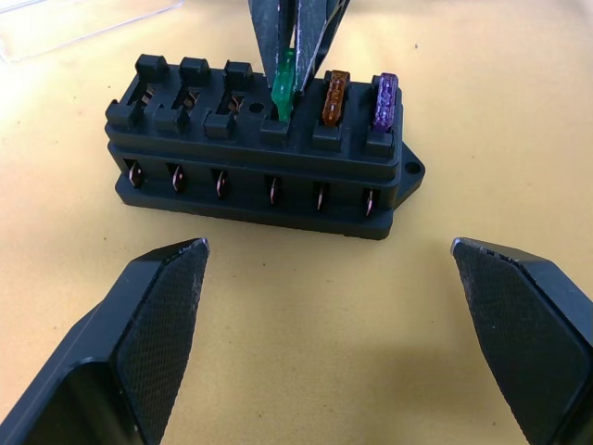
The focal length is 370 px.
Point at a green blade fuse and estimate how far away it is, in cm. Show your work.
Position in the image: (283, 83)
Edge pixels: (278, 120), (289, 48)
Span in the image = sqrt((289 - 278)**2 + (120 - 48)**2) = 73 px
Physical span ~ 2.0 cm
Distance from the camera = focal length * physical span / span in the image = 370 * 2.0 / 73 = 10.1 cm
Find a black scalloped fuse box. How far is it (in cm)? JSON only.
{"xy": [260, 158], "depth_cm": 10.6}
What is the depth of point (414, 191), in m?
0.13
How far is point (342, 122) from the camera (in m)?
0.10
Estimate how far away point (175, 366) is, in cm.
7.7
